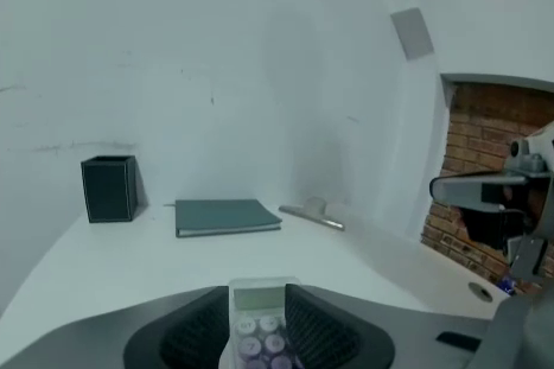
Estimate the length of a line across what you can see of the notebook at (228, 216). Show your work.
Physical size ≈ 22.1 cm
Endpoints: (176, 219), (273, 214)
Size in the image = √((273 − 176)² + (219 − 214)²) = 97 px
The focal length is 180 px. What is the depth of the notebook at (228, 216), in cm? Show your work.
Depth = focal length × physical size / size in the image = 180 × 22.1 / 97 = 41.0 cm
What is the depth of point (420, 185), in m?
0.686
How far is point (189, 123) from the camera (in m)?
0.389
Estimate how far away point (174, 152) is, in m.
0.397
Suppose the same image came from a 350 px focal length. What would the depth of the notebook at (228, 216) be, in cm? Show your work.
Depth = focal length × physical size / size in the image = 350 × 22.1 / 97 = 79.7 cm
